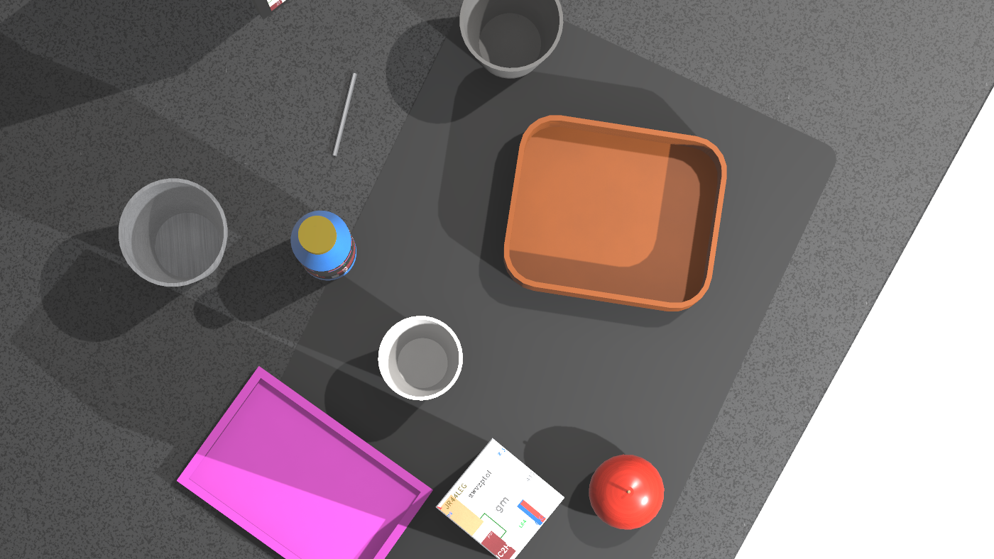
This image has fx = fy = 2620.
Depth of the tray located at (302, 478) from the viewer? roughly 2.21m
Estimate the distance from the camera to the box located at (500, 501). roughly 2.03m
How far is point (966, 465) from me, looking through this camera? roughly 3.04m
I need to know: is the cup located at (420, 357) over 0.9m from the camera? yep
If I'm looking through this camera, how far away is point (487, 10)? roughly 2.21m
